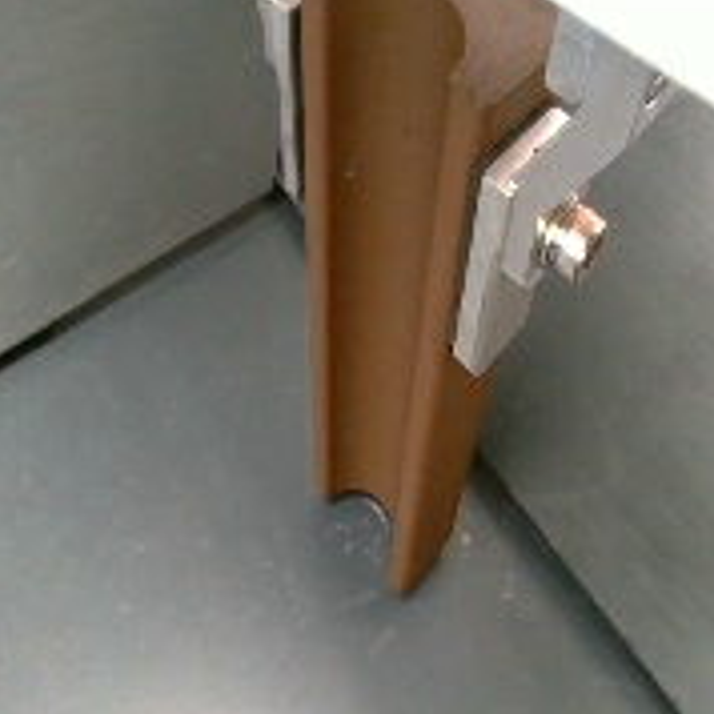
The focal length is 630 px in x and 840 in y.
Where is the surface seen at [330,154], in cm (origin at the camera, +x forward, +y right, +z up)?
(14.9, -0.6, 3.6)

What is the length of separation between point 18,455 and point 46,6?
0.138 m

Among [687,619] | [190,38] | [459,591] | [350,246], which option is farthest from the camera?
[190,38]

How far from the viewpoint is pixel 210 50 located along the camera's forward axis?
11.45 inches

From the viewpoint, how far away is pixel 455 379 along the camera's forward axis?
0.512 ft

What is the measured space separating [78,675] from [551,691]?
0.526 feet

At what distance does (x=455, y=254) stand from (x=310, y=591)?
0.438 feet

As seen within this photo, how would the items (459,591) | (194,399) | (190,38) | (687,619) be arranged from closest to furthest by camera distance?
(687,619), (459,591), (194,399), (190,38)

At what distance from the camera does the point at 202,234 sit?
0.304 m

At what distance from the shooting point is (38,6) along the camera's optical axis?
25.6 cm

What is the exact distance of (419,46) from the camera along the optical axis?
0.421 feet

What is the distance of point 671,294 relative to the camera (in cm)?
21.3

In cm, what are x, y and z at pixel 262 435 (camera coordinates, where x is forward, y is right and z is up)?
(25.5, -3.8, -2.4)

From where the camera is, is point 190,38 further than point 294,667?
Yes

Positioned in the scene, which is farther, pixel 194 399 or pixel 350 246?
pixel 194 399

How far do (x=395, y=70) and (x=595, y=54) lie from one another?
5.0 cm

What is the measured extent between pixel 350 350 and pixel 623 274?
0.335 ft

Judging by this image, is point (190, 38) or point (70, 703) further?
point (190, 38)

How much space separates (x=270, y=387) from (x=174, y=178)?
0.087 m

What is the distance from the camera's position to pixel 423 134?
5.42 inches

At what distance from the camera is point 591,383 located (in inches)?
8.81

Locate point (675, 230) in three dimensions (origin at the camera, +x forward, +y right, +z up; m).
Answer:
(0.214, 0.109, 0.032)

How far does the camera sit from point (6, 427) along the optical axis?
0.250m
